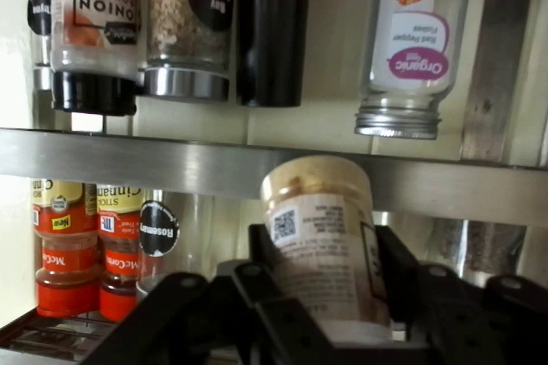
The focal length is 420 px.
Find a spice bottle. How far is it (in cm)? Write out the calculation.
Position in the image: (328, 263)
Opposite edges: (274, 260), (376, 244)
Size in pixels = √((376 - 274)² + (260 - 244)²) = 103 px
True size ≈ 3.7 cm
Distance from the camera = focal length · true size / size in pixels = 420 · 3.7 / 103 = 15.1 cm
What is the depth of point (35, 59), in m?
0.26
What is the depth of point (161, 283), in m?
0.12
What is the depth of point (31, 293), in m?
0.31
